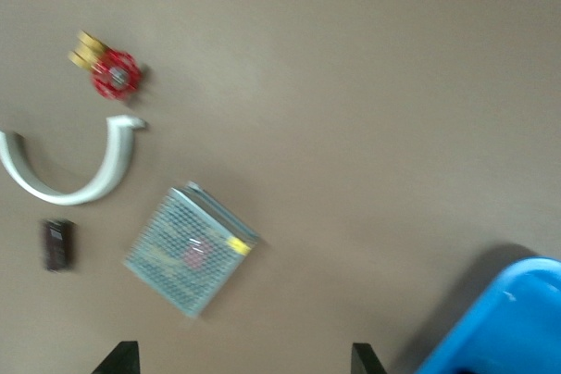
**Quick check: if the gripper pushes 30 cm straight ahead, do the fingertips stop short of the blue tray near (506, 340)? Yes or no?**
no

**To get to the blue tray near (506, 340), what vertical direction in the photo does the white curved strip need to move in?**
down

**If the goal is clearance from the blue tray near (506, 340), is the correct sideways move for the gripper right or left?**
left

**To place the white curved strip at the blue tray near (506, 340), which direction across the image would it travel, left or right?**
right

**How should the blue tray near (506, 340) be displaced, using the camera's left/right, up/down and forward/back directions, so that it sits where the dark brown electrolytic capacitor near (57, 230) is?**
51 cm left, 11 cm up, 7 cm forward

